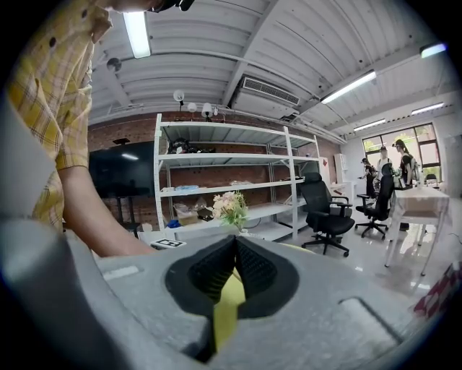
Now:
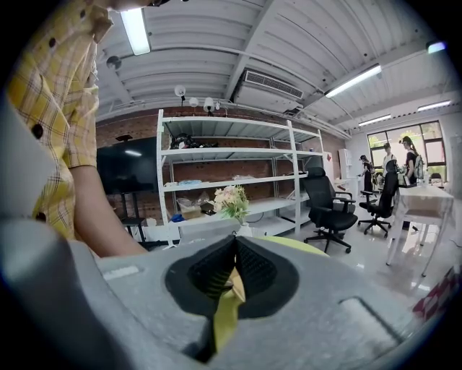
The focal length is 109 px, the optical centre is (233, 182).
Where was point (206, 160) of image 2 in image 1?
[203, 165]
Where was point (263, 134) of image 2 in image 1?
[260, 139]
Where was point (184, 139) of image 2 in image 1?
[182, 144]
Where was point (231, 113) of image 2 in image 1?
[228, 119]
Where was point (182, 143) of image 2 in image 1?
[180, 148]
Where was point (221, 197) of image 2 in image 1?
[220, 203]
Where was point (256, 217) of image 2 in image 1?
[254, 222]
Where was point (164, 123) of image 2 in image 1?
[162, 127]
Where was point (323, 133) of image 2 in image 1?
[319, 138]
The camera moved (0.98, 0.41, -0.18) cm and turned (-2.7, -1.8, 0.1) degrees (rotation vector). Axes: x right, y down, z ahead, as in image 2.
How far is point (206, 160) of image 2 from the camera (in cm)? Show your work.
Match in image 1: (203, 165)
Lens distortion: small
Without the rotation = (203, 165) rotated by (2.7, 1.8, -0.1) degrees = (206, 160)
Shift in x = 206 - 206 = 0 px, too small to triangulate
Depth by eye ≈ 194.7 cm
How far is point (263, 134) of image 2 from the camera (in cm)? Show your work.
Match in image 1: (260, 139)
Lens distortion: small
Without the rotation = (260, 139) rotated by (2.7, 1.8, -0.1) degrees = (264, 132)
Shift in y = 132 - 134 = -2 px, too small to triangulate
Depth by eye ≈ 205.9 cm
